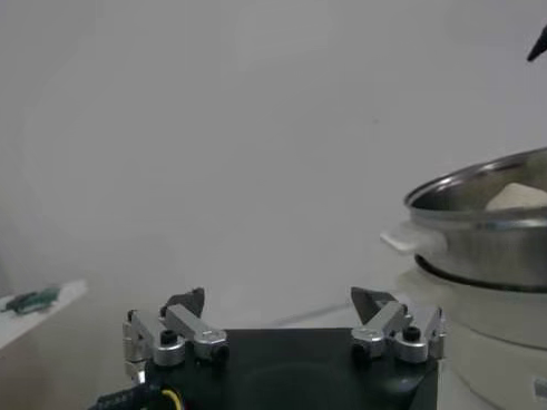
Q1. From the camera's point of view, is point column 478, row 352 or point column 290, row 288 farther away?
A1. Point column 290, row 288.

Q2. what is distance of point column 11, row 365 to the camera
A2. 74.7 cm.

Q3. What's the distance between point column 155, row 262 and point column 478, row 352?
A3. 56.0 cm.

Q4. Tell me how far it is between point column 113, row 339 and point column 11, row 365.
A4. 23.5 cm.

